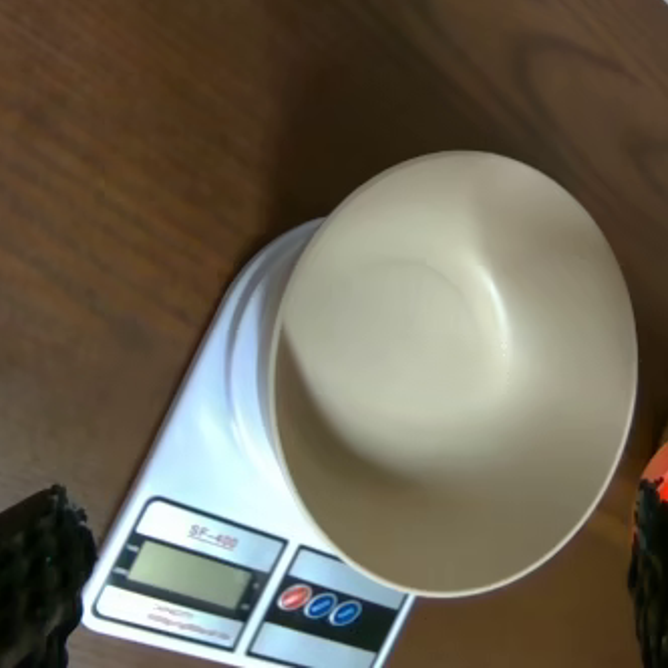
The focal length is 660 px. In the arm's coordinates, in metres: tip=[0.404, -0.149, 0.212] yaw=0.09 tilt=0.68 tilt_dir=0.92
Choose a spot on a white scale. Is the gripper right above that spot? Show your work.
White scale: pixel (222, 586)
Where the gripper would land: (127, 393)
Gap right in the image ≈ 0.038 m
Gap up in the image ≈ -0.086 m
Image right, in the arm's axes = (cos(yaw), sin(yaw)) = (cos(0.09), sin(0.09)) = (0.996, 0.090)
Image up, in the arm's axes = (-sin(yaw), cos(yaw)) = (-0.090, 0.996)
Move = gap right × image right + gap up × image up = 0.038 × (0.996, 0.090) + (-0.086) × (-0.090, 0.996) = (0.046, -0.082) m
New position = tip + move = (0.404, -0.149) + (0.046, -0.082) = (0.450, -0.231) m
Distance to move = √(0.046² + (-0.082)²) = 0.094 m
Lined up (within 0.02 m)? 0.094 ≥ 0.02, so no
